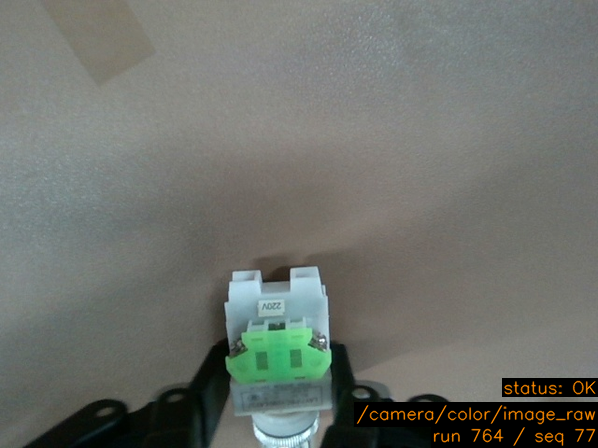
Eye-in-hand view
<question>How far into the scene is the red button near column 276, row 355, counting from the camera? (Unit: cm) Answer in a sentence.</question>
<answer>The estimated depth of the red button near column 276, row 355 from the camera is 12.3 cm.</answer>
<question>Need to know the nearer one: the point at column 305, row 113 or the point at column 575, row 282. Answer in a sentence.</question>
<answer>Between the point at column 575, row 282 and the point at column 305, row 113, the nearer to the camera turns out to be the point at column 305, row 113.</answer>
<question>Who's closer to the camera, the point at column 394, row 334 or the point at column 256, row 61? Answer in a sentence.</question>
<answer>When the point at column 394, row 334 and the point at column 256, row 61 are compared by distance to the camera, the closer is the point at column 256, row 61.</answer>
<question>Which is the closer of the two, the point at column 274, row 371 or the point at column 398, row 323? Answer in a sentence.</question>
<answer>Looking at the point at column 274, row 371 and the point at column 398, row 323, what sits nearer the lens is the point at column 274, row 371.</answer>
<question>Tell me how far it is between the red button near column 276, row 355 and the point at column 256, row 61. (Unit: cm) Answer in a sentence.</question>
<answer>The red button near column 276, row 355 and the point at column 256, row 61 sit about 9.9 cm from each other.</answer>
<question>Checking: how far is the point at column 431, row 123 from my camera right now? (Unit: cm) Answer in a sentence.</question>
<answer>The z-distance from the camera to the point at column 431, row 123 is 13.0 cm.</answer>
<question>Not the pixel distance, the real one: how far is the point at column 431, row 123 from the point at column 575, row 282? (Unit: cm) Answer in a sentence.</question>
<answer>The real-world distance between the point at column 431, row 123 and the point at column 575, row 282 is approximately 9.5 cm.</answer>
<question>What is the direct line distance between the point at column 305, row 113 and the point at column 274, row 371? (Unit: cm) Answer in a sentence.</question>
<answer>The distance of the point at column 305, row 113 from the point at column 274, row 371 is about 9.0 cm.</answer>
